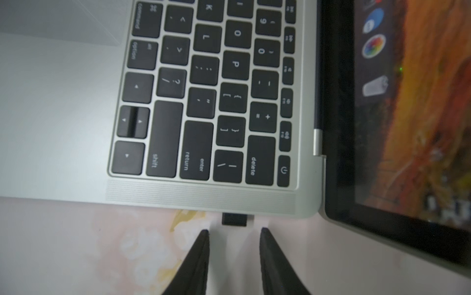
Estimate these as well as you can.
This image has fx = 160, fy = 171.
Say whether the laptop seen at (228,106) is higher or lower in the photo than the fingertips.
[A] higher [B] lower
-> A
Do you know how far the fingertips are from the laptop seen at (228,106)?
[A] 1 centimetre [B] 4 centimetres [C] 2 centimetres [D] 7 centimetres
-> D
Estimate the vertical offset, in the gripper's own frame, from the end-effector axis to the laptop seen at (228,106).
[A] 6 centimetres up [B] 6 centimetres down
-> A
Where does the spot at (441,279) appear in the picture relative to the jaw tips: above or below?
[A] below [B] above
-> A
